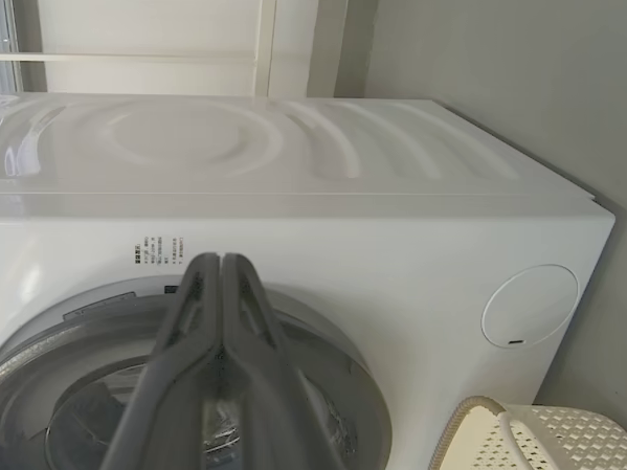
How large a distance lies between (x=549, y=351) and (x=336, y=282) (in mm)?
264

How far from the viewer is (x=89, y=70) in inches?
43.21

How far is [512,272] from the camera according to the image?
55.0cm

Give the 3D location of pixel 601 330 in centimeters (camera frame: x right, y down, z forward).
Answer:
(29.1, 9.6, 60.3)

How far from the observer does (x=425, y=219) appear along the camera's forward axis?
49.4 centimetres

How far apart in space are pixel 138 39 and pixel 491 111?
0.767 metres

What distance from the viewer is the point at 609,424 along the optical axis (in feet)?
1.807

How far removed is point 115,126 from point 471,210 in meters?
0.412

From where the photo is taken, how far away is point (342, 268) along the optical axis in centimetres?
50.2

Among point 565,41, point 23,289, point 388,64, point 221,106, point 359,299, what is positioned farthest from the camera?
point 388,64

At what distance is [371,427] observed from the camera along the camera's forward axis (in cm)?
55.6

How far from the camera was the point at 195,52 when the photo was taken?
113.3cm

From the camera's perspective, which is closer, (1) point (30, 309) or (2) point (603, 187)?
(1) point (30, 309)

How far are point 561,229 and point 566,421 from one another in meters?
0.176

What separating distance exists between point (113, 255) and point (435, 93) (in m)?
0.660

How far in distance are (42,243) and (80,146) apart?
16.4cm

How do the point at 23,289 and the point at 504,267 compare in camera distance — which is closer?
the point at 23,289

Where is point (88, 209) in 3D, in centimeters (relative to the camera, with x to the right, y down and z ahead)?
(-19.8, -2.1, 42.8)

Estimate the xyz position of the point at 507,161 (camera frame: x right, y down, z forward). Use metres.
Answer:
(0.217, -0.085, 0.631)

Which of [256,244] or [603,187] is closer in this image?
[256,244]

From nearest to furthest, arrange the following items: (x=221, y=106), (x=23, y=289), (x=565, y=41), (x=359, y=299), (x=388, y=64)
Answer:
(x=23, y=289), (x=359, y=299), (x=565, y=41), (x=221, y=106), (x=388, y=64)

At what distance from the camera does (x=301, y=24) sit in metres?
1.172

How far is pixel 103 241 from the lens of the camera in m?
0.429
